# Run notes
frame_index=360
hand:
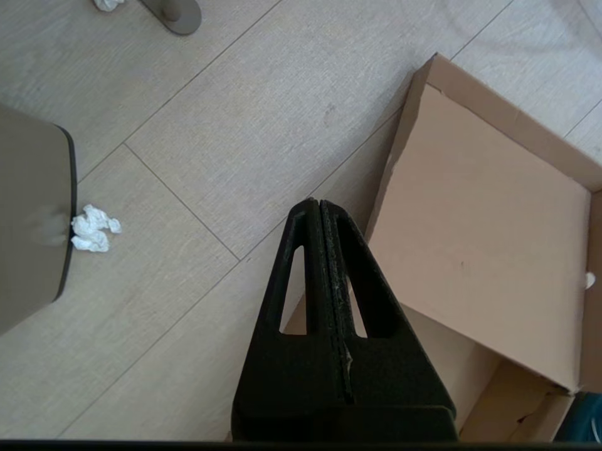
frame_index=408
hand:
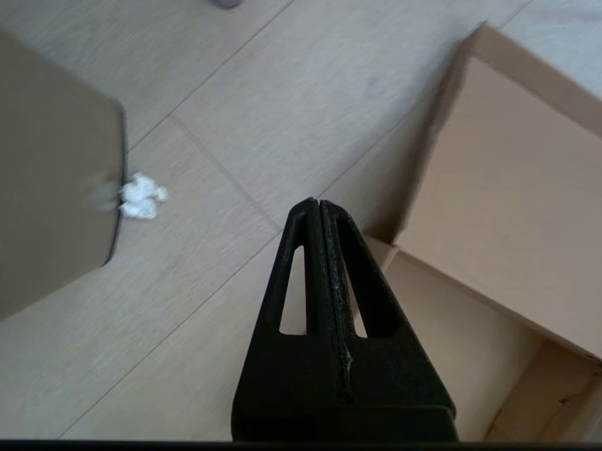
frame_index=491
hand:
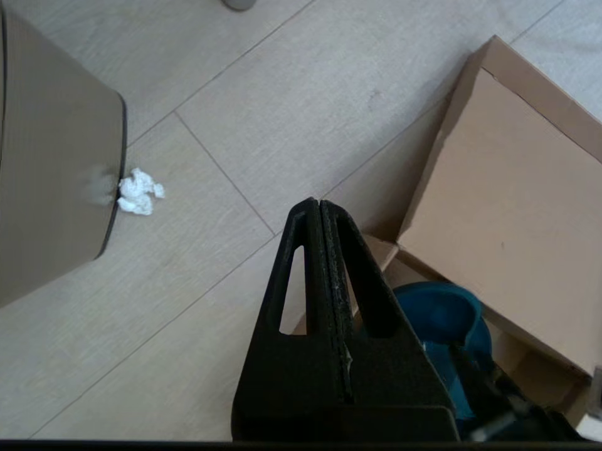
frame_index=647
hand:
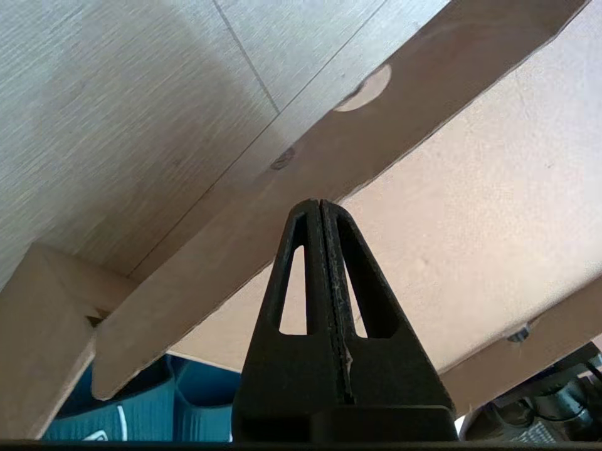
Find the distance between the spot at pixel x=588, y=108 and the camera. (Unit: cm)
22.1cm
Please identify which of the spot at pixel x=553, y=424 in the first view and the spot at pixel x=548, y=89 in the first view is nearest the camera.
The spot at pixel x=553, y=424 in the first view
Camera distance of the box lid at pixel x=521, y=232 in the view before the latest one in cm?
52.6cm
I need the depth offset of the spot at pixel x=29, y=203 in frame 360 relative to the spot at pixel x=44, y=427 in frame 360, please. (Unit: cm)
-13.4cm
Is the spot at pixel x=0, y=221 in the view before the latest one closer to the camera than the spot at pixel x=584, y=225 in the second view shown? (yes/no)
Yes
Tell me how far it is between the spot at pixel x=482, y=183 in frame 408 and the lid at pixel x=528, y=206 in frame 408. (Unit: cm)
7.1cm
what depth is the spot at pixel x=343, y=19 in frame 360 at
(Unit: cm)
54.6cm
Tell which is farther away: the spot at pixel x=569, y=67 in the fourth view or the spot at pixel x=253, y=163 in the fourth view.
The spot at pixel x=253, y=163 in the fourth view
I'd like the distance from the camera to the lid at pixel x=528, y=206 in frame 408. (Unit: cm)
51.1cm
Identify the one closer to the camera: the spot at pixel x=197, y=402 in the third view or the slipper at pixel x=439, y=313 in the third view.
The slipper at pixel x=439, y=313 in the third view
